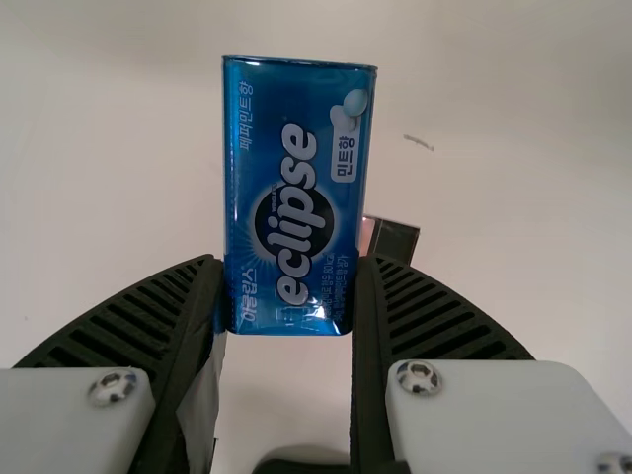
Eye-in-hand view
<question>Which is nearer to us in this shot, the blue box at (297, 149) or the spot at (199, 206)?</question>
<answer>the blue box at (297, 149)</answer>
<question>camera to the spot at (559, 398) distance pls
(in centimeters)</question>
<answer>6.2 cm</answer>
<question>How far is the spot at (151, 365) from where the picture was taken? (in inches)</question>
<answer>3.0 in</answer>
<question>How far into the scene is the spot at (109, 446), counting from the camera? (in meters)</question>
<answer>0.055 m</answer>
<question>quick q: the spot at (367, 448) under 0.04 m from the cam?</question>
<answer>nope</answer>
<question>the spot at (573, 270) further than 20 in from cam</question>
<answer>nope</answer>
